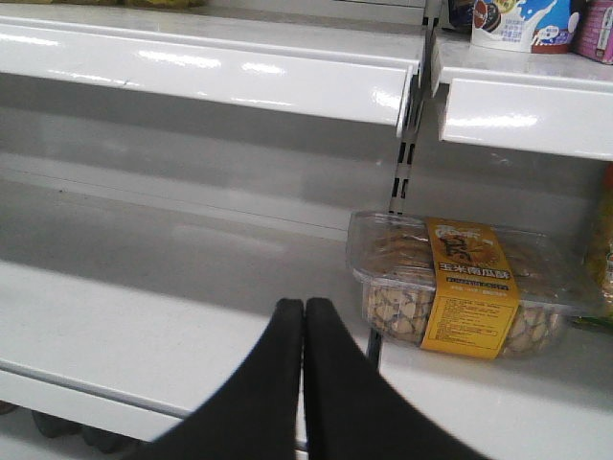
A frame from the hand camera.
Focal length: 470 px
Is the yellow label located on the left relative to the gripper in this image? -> Nope.
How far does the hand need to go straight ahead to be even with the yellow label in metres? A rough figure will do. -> ~0.28 m.
